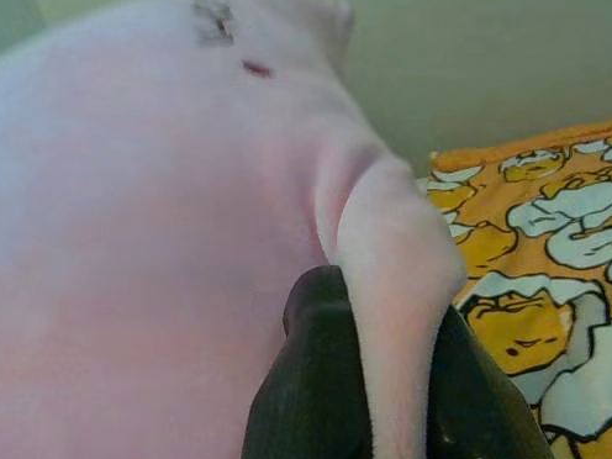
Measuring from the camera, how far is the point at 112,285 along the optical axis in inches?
4.08

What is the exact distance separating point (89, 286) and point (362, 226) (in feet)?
0.189

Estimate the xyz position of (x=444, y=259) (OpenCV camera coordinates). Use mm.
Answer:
(22, 5, 78)

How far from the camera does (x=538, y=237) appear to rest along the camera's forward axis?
2.030 feet

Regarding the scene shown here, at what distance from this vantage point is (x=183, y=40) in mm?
154

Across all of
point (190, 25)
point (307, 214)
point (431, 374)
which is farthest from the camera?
point (190, 25)

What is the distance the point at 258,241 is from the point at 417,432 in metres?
0.061

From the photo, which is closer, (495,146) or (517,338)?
(517,338)

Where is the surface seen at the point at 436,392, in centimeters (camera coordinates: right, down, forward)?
(1.6, 2.0, 6.2)

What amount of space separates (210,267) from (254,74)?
6.3 centimetres

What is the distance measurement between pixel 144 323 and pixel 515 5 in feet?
3.261

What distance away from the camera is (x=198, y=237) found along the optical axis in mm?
111

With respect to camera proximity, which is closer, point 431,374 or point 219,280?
point 431,374

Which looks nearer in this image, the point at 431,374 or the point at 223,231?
the point at 431,374

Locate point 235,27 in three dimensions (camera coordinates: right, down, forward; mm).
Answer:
(-22, -63, 160)

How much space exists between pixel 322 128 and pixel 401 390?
7.3cm

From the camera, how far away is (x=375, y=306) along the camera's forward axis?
0.069 meters

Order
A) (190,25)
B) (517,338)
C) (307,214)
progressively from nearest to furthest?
(307,214)
(190,25)
(517,338)

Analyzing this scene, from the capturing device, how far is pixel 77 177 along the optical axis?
0.400 ft

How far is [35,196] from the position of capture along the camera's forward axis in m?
0.120

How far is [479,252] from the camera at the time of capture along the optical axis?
0.629 metres

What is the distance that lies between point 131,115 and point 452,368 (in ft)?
0.351

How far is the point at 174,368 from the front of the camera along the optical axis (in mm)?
92
